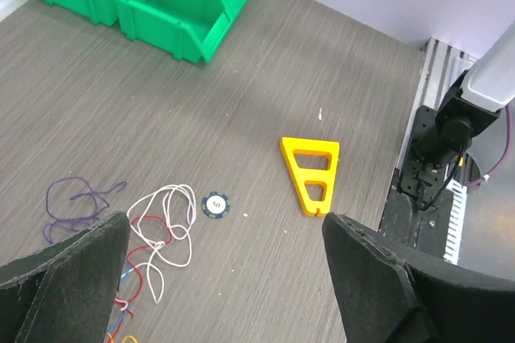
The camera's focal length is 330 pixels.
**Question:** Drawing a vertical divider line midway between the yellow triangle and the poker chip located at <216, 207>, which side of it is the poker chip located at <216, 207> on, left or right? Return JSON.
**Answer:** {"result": "left"}

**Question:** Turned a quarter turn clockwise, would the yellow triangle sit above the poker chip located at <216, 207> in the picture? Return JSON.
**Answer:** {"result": "no"}

